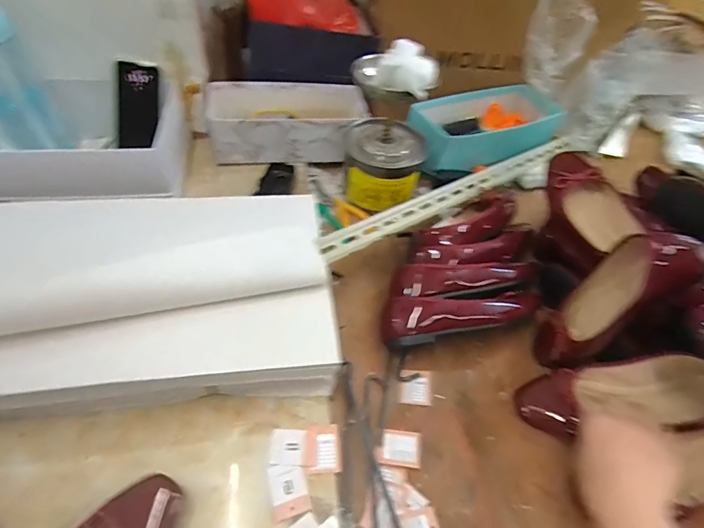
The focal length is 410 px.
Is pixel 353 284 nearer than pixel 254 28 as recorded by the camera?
Yes

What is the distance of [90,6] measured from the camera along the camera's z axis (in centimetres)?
65.9

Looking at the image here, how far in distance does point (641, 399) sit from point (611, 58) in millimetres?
666

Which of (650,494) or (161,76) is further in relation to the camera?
(161,76)

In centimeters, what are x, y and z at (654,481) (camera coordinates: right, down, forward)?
(25.5, 18.3, 35.6)

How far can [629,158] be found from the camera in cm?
95.3

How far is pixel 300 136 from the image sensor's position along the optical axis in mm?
740

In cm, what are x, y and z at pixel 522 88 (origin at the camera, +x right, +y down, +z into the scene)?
(34.5, -35.6, 84.1)

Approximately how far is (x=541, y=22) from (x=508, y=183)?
291 mm

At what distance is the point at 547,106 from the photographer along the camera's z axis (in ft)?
2.73

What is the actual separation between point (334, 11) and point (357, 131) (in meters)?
0.22

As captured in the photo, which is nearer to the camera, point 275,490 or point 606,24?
point 275,490

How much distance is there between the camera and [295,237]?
54.7 cm

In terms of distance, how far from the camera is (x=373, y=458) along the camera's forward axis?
472mm

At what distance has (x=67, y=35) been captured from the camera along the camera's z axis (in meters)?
0.65

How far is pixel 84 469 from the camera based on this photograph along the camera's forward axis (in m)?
0.43

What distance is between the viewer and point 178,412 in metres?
0.47

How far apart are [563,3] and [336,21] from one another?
40.2cm

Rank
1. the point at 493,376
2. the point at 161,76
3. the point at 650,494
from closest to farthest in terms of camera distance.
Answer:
1. the point at 650,494
2. the point at 493,376
3. the point at 161,76

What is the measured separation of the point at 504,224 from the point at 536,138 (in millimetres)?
286

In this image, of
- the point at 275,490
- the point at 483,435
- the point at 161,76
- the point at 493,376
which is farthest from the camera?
the point at 161,76

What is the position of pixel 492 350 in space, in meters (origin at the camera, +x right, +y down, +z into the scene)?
(0.203, 0.125, 0.606)

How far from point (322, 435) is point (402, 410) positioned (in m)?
0.11
